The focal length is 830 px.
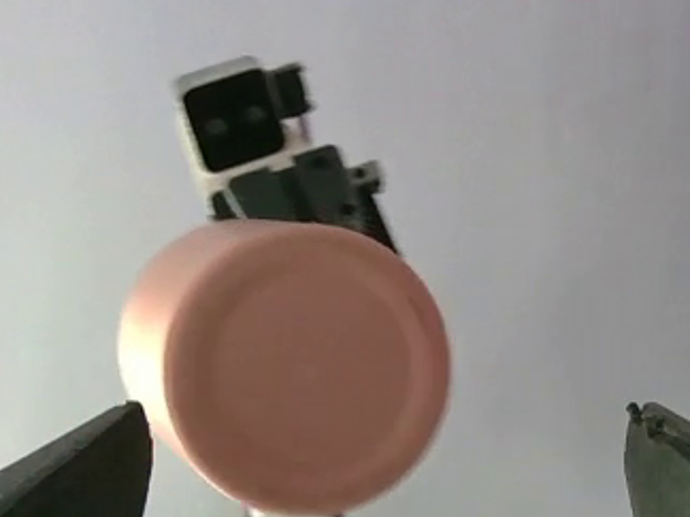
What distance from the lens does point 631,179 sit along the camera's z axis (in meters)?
0.773

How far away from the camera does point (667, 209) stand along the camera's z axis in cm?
77.6

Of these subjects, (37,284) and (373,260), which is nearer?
(373,260)

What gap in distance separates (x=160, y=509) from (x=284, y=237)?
880 mm

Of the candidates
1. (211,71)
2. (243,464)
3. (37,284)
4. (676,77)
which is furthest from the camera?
(37,284)

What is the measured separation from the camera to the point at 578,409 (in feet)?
2.813

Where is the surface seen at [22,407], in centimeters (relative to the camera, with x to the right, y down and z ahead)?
(-36.1, 16.8, 94.1)

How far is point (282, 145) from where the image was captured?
392mm

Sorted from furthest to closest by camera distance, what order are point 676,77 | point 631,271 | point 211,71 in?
point 631,271 → point 676,77 → point 211,71

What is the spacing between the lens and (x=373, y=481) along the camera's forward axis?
0.541 feet

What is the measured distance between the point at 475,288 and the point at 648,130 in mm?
220

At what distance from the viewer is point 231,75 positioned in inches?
14.83

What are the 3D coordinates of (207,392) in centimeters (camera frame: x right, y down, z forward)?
(-2.7, 2.7, 16.7)

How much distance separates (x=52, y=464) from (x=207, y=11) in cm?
71.5

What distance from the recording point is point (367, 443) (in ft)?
0.551

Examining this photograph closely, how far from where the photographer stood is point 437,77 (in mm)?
769

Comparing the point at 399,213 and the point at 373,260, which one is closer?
the point at 373,260

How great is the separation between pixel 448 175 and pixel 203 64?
0.249 meters

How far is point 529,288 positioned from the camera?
822 millimetres

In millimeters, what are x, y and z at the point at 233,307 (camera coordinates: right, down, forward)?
(-22, 10, 168)

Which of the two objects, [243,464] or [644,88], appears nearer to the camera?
[243,464]

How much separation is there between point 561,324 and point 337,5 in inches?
14.70
